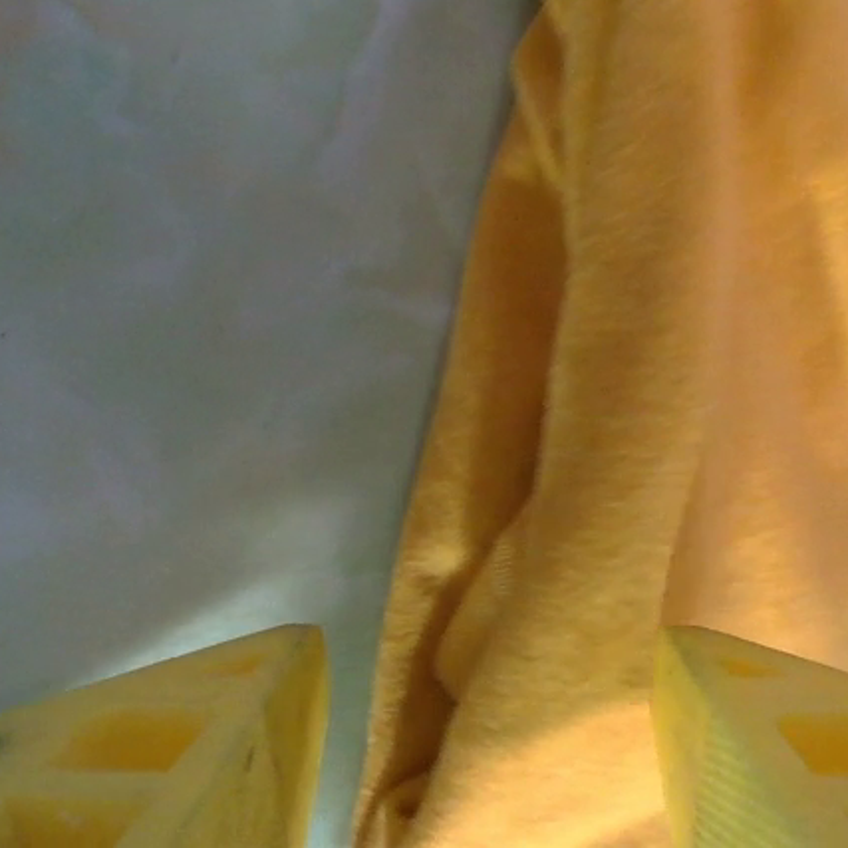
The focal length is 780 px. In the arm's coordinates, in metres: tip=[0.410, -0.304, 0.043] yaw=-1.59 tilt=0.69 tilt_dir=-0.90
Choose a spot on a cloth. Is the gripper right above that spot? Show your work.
Cloth: pixel (777, 392)
Spot straight below the gripper: (411, 564)
Gap right in the image: about 0.061 m
Gap up in the image: about 0.023 m
Image right, in the arm's axes = (cos(yaw), sin(yaw)) = (cos(-1.59), sin(-1.59)) = (-0.019, -1.000)
Image up, in the arm's axes = (-sin(yaw), cos(yaw)) = (1.000, -0.019)
Move = gap right * image right + gap up * image up = 0.061 * (-0.019, -1.000) + 0.023 * (1.000, -0.019) = (0.022, -0.061) m
Target = tip + move = (0.410, -0.304) + (0.022, -0.061) = (0.432, -0.365) m
Distance to move = sqrt(0.022^2 + (-0.061)^2) = 0.065 m
Lined up (within 0.02 m)? 0.065 >= 0.02, so no
